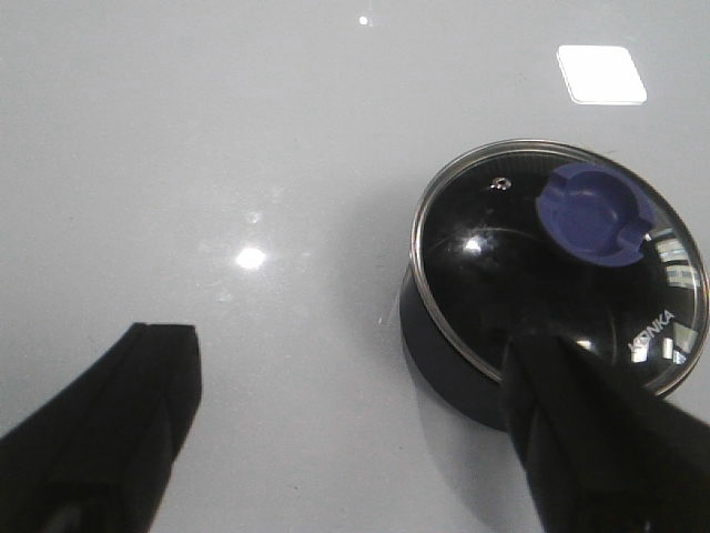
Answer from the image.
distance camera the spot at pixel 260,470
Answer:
Roughly 33.0 centimetres from the viewpoint.
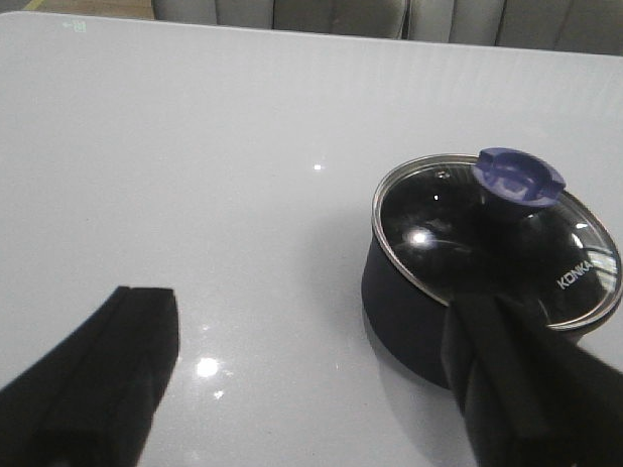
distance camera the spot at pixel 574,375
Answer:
Roughly 8.1 centimetres from the viewpoint.
